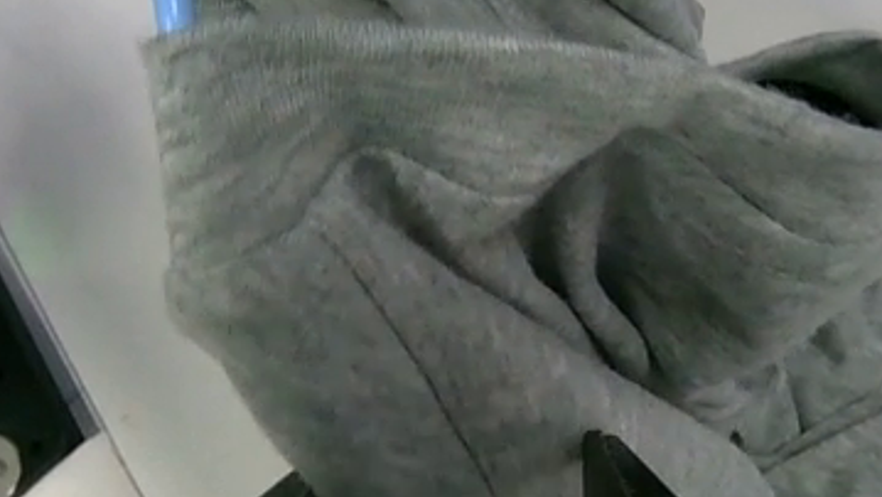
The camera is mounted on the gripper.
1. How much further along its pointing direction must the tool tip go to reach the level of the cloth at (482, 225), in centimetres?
0.9
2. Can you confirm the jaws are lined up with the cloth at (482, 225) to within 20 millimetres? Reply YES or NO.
NO.
